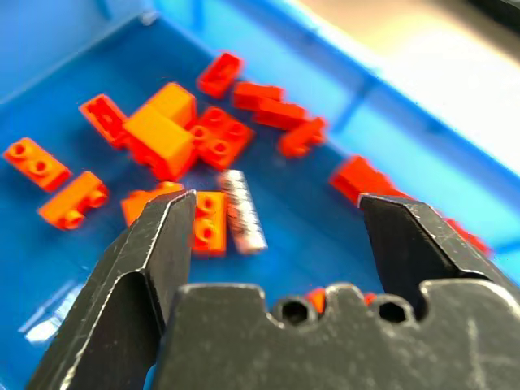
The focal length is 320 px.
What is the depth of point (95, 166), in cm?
18.2
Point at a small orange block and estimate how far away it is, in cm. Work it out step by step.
Location: (26, 156)
Opposite edges: (27, 176), (47, 152)
Apparent size = √((47 - 27)² + (176 - 152)²) = 31 px
Real size ≈ 1.6 cm
Distance from the camera = focal length × real size / apparent size = 320 × 1.6 / 31 = 16.5 cm
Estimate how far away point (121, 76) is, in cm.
20.9
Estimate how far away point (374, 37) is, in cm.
26.7
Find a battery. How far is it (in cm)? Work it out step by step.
Location: (242, 217)
Opposite edges: (227, 171), (253, 253)
Apparent size = √((253 - 227)² + (253 - 171)²) = 86 px
Real size ≈ 4.7 cm
Distance from the camera = focal length × real size / apparent size = 320 × 4.7 / 86 = 17.5 cm
